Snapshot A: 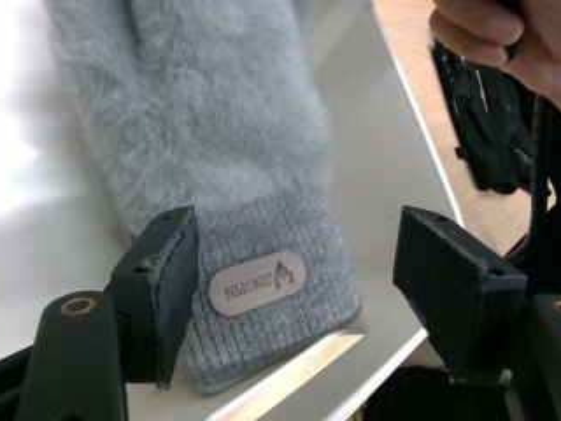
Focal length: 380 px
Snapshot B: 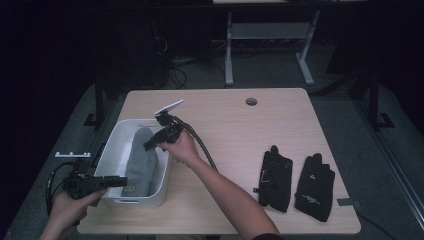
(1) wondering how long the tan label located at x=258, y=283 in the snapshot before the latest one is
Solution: close to 42mm
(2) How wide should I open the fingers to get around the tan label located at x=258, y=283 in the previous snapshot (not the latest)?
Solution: Best guess: 18mm.
